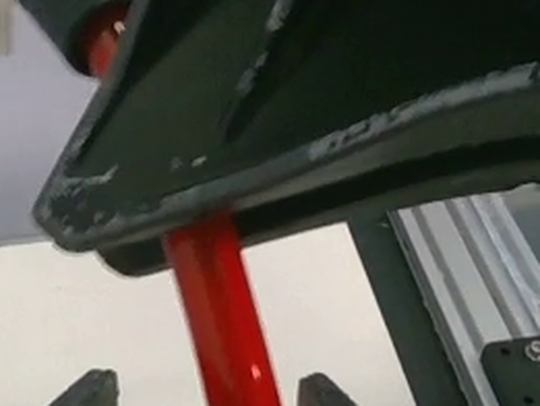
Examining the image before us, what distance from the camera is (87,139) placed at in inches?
5.11

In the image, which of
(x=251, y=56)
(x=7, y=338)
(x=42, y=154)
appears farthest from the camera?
(x=42, y=154)

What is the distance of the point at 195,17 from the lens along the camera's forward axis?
12.8cm

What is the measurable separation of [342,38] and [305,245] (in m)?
0.52

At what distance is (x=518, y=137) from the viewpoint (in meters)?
0.12

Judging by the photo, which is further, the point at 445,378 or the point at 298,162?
the point at 445,378

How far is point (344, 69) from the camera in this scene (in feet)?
0.39

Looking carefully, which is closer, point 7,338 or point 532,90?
point 532,90

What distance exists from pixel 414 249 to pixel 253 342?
527 millimetres

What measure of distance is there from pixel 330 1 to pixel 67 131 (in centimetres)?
53.7

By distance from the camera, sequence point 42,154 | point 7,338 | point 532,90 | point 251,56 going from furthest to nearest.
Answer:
point 42,154, point 7,338, point 251,56, point 532,90

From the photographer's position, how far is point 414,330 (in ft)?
1.95

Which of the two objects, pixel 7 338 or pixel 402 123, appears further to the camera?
pixel 7 338

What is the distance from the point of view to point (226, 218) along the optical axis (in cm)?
12.9

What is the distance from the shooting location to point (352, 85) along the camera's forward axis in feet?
0.38

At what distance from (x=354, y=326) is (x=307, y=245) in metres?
0.08

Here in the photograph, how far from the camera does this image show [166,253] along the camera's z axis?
13.1 centimetres

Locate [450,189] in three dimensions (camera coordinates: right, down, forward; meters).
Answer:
(0.028, -0.002, 0.130)

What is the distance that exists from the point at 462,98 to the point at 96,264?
0.53m

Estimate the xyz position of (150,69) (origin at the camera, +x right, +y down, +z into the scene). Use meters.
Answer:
(-0.019, -0.021, 0.129)

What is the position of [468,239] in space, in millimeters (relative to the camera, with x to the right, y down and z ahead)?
(156, 30, 646)

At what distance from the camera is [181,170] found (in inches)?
4.87
